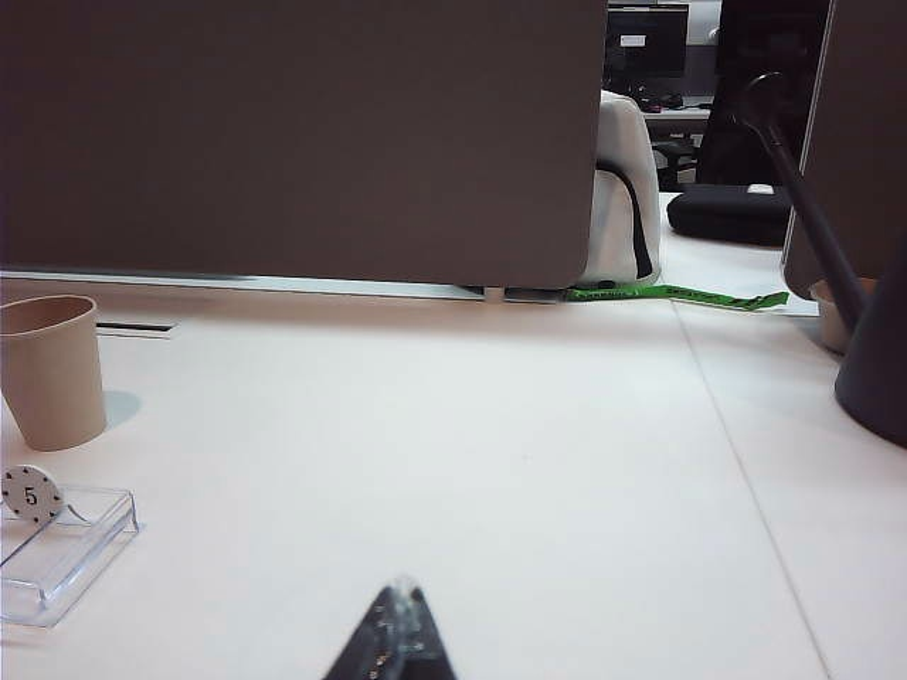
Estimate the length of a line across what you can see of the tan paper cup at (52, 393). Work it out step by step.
Real size ≈ 11.1 cm
Opposite edges: (44, 298), (57, 449)
Size in the image = √((57 − 44)² + (449 − 298)²) = 152 px
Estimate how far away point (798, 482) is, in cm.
41.8
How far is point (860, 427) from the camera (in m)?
0.48
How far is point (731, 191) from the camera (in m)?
1.07
